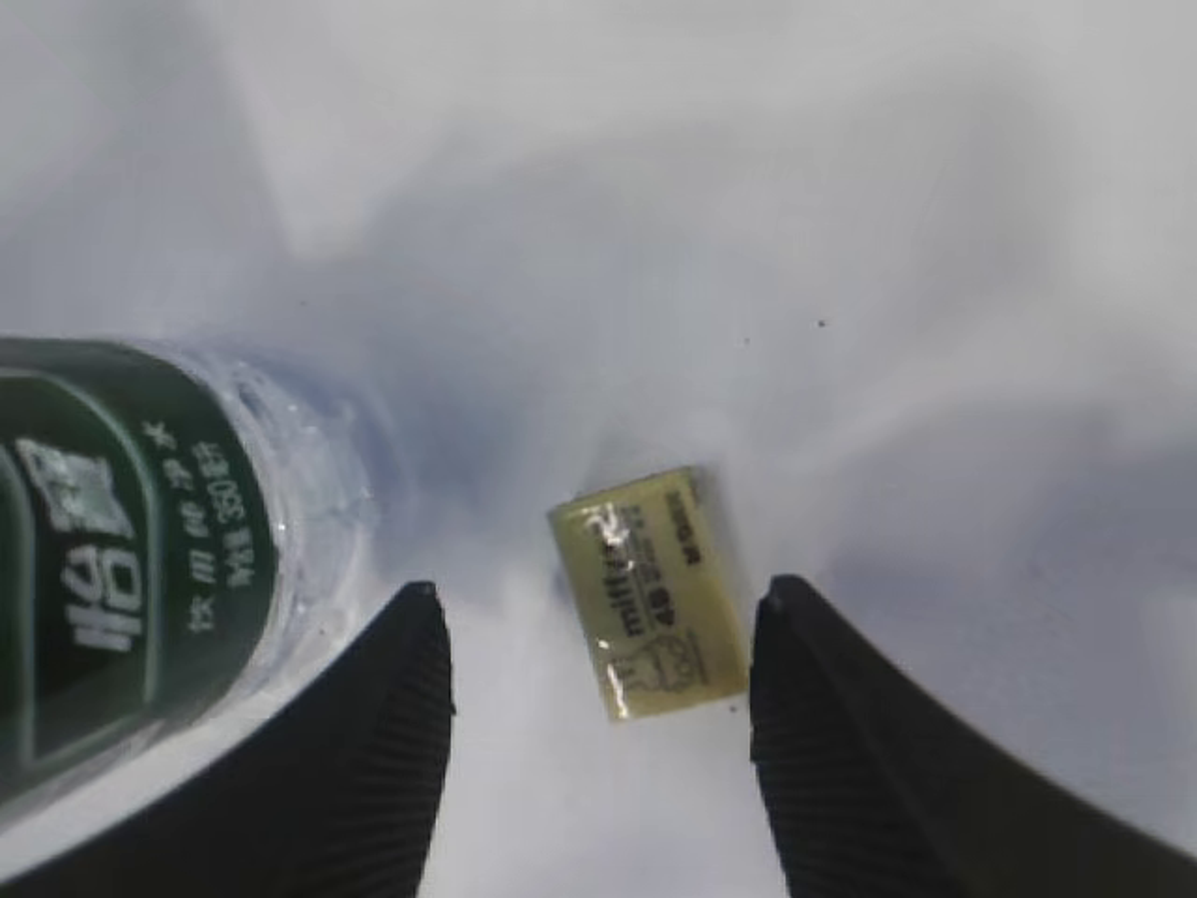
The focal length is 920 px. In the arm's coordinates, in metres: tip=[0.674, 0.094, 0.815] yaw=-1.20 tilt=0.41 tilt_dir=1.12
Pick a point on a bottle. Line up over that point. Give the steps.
Bottle: at (189, 504)
Going straight down, the gripper lands at: (610, 586)
Gap right in the picture ≈ -0.045 m
Gap up in the picture ≈ 0.016 m
Picture right, in the arm's axes = (cos(yaw), sin(yaw)) = (cos(-1.20), sin(-1.20)) = (0.362, -0.932)
Picture up, in the arm's axes = (-sin(yaw), cos(yaw)) = (0.932, 0.362)
Move = gap right × picture right + gap up × picture up = -0.045 × (0.362, -0.932) + 0.016 × (0.932, 0.362) = (-0.001, 0.048) m
New position = tip + move = (0.674, 0.094) + (-0.001, 0.048) = (0.673, 0.142) m
Distance to move = √((-0.001)² + 0.048²) = 0.048 m
Lined up before the move (within 0.02 m)? 0.048 ≥ 0.02, so no
